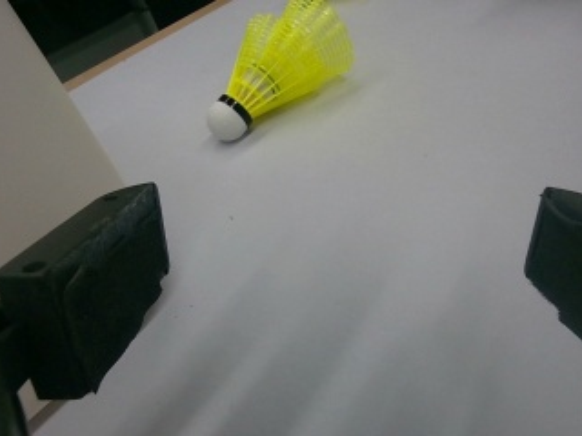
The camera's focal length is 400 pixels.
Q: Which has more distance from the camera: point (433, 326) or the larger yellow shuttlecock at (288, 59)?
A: larger yellow shuttlecock at (288, 59)
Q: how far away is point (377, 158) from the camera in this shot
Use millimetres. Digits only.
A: 223
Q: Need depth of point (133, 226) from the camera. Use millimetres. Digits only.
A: 87
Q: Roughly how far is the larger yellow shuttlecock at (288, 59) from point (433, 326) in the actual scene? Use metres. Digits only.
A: 0.196
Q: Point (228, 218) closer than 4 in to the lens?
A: No
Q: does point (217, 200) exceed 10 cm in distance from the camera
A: Yes
